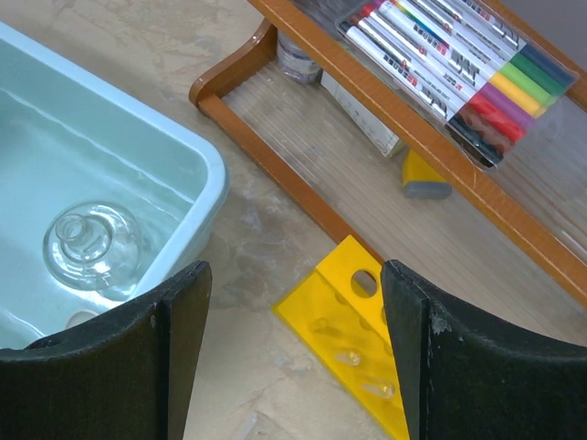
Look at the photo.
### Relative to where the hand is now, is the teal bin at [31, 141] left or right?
left

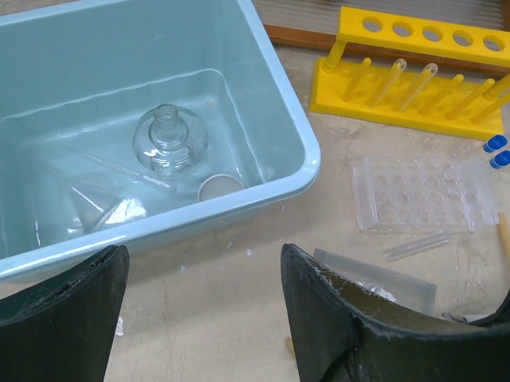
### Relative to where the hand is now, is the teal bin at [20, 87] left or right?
left

